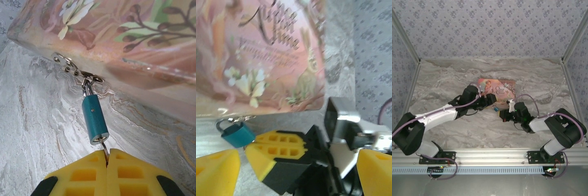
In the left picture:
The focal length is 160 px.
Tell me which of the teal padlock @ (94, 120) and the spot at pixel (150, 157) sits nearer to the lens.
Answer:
In the depth comparison of the teal padlock @ (94, 120) and the spot at pixel (150, 157), the closer one is the teal padlock @ (94, 120).
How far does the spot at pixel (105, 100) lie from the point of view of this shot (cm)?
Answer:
The estimated depth of the spot at pixel (105, 100) from the camera is 16.4 centimetres.
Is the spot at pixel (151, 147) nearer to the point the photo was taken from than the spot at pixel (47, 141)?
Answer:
Yes.
